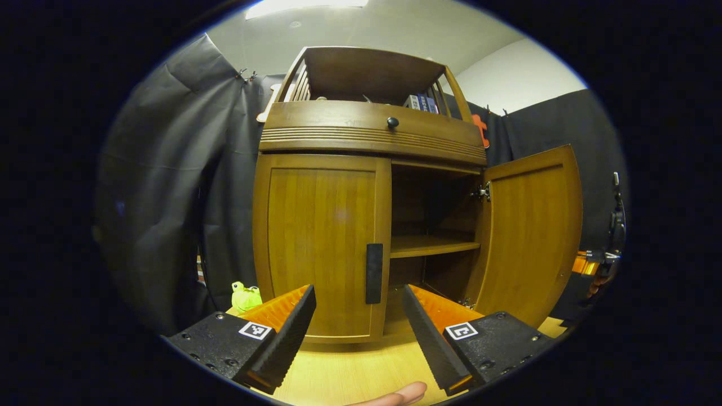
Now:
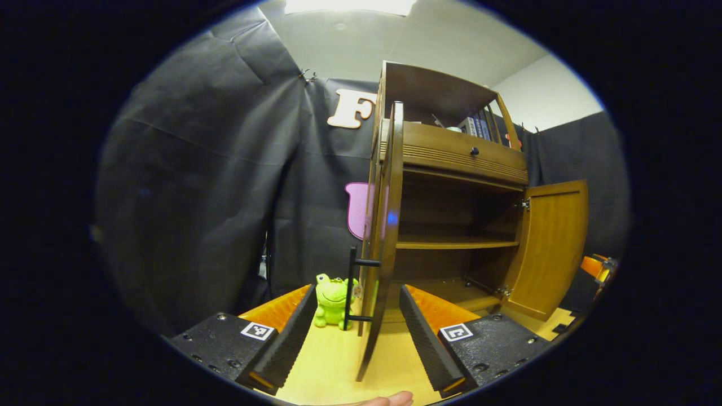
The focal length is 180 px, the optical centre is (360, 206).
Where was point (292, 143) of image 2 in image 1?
[216, 145]
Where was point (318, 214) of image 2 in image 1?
[246, 218]
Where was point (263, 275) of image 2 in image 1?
[201, 281]
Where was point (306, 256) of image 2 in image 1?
[241, 262]
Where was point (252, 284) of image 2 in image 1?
[193, 290]
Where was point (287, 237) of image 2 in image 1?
[216, 243]
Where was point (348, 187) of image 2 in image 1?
hidden
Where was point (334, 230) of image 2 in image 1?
hidden
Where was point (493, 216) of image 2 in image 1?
[447, 210]
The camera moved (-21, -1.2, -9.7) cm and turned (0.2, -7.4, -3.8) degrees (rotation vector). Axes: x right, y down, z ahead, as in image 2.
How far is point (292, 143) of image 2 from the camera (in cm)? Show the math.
Same point in image 1: (216, 145)
Lens distortion: too large to triangulate
Depth by eye: about 69.6 cm
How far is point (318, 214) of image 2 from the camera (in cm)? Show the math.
Same point in image 1: (246, 218)
Lens distortion: too large to triangulate
Depth by eye: about 81.8 cm
